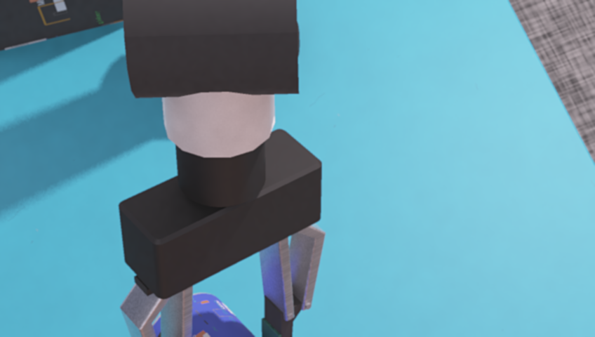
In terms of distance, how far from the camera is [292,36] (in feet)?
2.223

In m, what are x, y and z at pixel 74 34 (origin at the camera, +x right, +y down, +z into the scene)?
(-0.228, -0.137, 1.375)

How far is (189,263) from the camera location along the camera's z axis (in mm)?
776

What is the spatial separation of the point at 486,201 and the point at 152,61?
0.676 meters

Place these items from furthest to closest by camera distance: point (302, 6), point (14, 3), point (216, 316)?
point (302, 6)
point (14, 3)
point (216, 316)

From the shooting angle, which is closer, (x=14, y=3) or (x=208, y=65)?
(x=208, y=65)

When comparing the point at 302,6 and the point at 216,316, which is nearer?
the point at 216,316

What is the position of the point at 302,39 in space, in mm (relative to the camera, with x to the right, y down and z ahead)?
(5, -131, 1369)

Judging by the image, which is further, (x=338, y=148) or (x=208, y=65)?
(x=338, y=148)

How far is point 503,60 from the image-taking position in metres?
1.358

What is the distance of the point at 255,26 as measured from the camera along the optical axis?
2.218 ft

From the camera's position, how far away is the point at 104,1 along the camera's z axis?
133.2 centimetres

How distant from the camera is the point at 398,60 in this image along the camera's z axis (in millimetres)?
1359

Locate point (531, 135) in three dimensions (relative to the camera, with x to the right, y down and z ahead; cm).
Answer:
(23.1, -3.3, 132.8)

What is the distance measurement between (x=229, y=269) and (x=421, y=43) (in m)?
0.305

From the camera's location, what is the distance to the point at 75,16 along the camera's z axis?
134.4 cm

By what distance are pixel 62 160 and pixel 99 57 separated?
0.380ft

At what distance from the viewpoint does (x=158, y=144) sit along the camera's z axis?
132.9cm

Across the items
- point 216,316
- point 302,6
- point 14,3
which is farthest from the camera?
point 302,6

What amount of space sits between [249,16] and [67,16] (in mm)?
699

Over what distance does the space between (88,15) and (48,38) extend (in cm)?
5.3

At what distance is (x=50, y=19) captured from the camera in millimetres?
1336

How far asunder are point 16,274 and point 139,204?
21.43 inches
